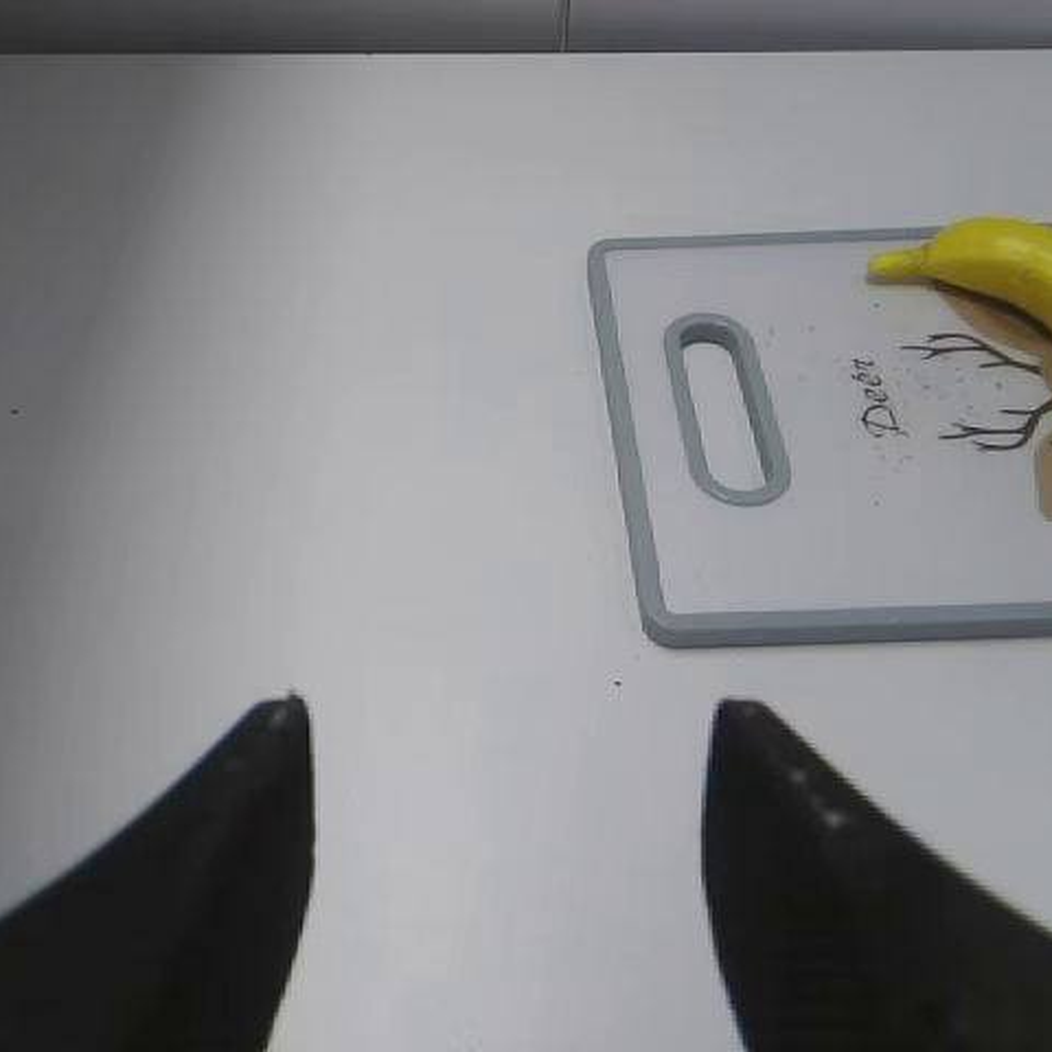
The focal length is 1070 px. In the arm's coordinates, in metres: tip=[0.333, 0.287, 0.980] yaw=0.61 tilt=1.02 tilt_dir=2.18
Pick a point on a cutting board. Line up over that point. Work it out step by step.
Cutting board: at (855, 459)
Spot straight below the gripper: below the image
Gap right in the image ≈ 0.149 m
Gap up in the image ≈ 0.236 m
Image right, in the arm's axes = (cos(yaw), sin(yaw)) = (cos(0.61), sin(0.61)) = (0.820, 0.573)
Image up, in the arm's axes = (-sin(yaw), cos(yaw)) = (-0.573, 0.820)
Move = gap right · image right + gap up · image up = 0.149 · (0.820, 0.573) + 0.236 · (-0.573, 0.820) = (-0.013, 0.279) m
Goal = tip + move = (0.333, 0.287) + (-0.013, 0.279) = (0.320, 0.566) m
Length of the move = √((-0.013)² + 0.279²) = 0.279 m
Lined up already (within 0.02 m)? 0.279 ≥ 0.02, so no
